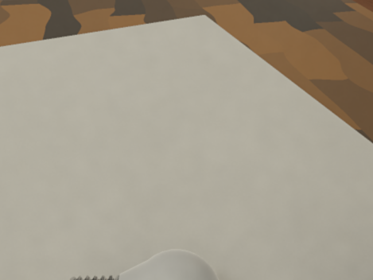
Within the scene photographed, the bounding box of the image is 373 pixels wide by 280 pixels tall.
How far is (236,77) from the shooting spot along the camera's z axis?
0.265 metres

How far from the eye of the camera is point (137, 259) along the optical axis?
0.148m

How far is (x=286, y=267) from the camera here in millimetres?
151

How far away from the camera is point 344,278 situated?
0.149 m

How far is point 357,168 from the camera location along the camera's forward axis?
200 millimetres

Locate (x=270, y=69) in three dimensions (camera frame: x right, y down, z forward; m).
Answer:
(0.067, -0.057, 0.278)

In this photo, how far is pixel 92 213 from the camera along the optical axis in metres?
0.164

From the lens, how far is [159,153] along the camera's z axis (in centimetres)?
19.8

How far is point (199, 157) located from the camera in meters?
0.198

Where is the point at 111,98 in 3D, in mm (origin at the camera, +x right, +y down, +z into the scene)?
(-52, -28, 235)

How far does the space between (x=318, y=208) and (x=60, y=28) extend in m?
0.267

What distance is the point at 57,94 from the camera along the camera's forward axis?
23.5 cm

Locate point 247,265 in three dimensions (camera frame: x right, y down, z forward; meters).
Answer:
(0.026, 0.055, 0.150)
